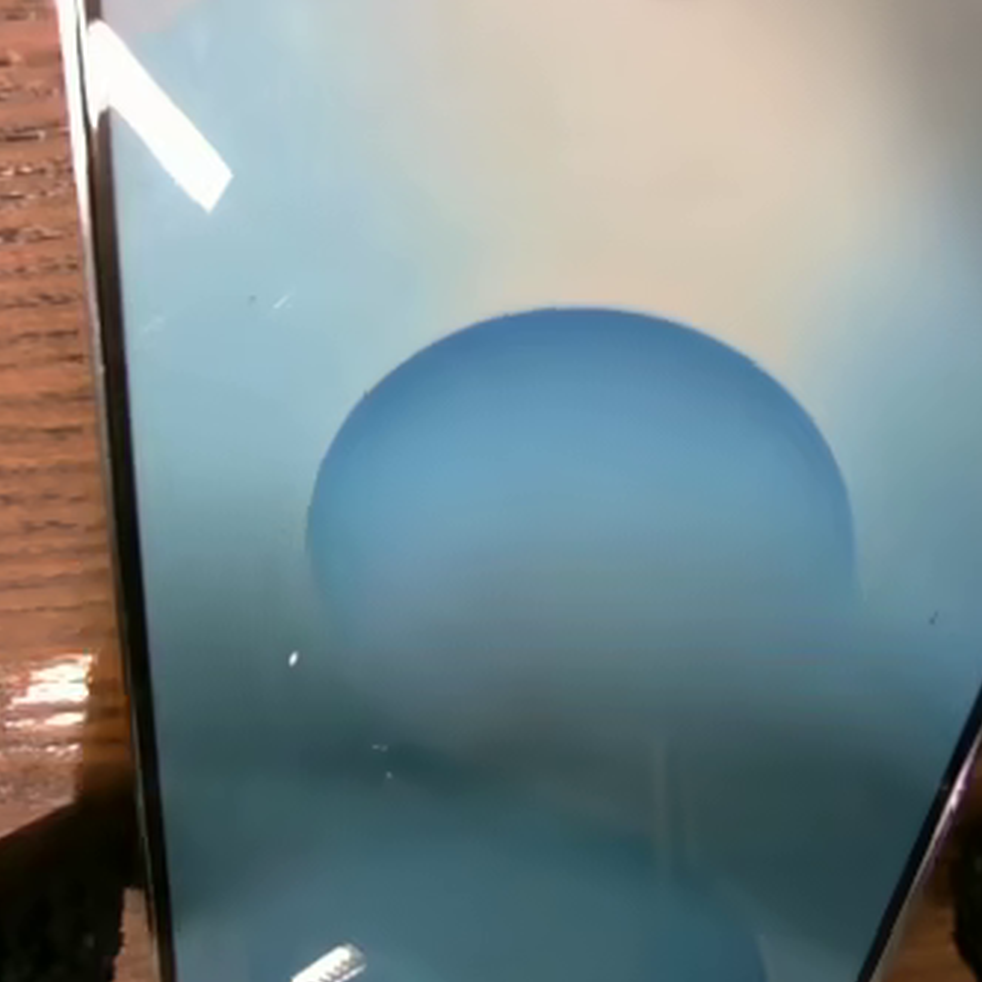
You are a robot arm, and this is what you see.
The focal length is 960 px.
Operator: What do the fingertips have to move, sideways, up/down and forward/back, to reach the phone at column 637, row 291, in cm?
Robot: 0.7 right / 5.7 up / 0.3 back
